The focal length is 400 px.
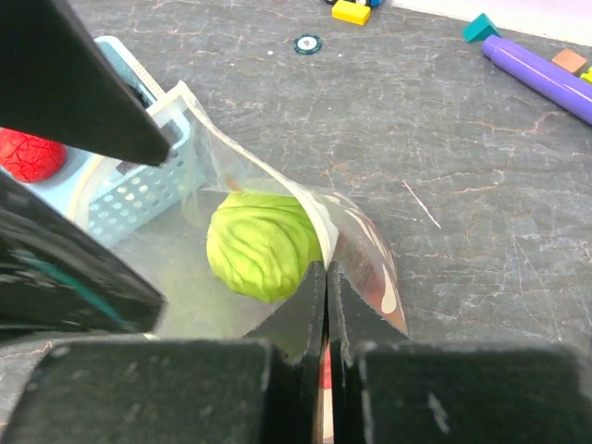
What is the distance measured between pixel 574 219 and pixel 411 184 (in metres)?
0.173

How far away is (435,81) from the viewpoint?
0.500m

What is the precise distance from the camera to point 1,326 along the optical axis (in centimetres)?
10.1

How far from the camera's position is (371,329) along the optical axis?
0.083 m

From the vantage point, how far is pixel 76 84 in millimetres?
160

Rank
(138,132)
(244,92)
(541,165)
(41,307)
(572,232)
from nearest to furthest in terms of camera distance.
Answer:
(41,307)
(138,132)
(572,232)
(541,165)
(244,92)

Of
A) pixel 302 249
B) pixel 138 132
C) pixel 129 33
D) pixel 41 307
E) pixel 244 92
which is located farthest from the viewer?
pixel 129 33

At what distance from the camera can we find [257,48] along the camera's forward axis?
0.569 meters

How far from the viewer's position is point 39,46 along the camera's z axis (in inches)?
5.89

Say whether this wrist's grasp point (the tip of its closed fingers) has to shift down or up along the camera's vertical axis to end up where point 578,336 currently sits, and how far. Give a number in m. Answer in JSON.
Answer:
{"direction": "down", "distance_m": 0.087}

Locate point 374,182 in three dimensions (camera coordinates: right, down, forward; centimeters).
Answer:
(8.9, -4.4, 44.3)

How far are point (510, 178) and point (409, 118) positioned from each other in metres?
0.138

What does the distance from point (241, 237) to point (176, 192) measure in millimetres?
193

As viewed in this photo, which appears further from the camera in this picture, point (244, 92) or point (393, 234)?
point (244, 92)

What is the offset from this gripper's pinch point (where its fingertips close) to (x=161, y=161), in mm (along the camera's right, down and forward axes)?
(-73, -45, 40)

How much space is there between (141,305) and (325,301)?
0.165 feet

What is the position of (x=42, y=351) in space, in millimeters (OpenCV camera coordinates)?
(-244, 126, 406)

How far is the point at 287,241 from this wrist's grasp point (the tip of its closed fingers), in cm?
13.6

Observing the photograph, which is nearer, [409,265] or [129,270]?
[129,270]

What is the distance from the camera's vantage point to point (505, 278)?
1.225ft

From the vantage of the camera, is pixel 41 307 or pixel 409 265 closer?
pixel 41 307

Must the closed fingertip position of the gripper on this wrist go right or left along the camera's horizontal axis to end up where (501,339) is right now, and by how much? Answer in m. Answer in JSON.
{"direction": "right", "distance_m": 0.177}

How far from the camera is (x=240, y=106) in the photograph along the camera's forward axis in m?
0.522

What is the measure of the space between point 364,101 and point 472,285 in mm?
262

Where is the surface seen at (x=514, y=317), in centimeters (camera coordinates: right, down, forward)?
(20.5, 9.0, 35.6)

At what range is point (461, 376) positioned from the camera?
0.031m

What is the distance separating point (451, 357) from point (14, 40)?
176mm
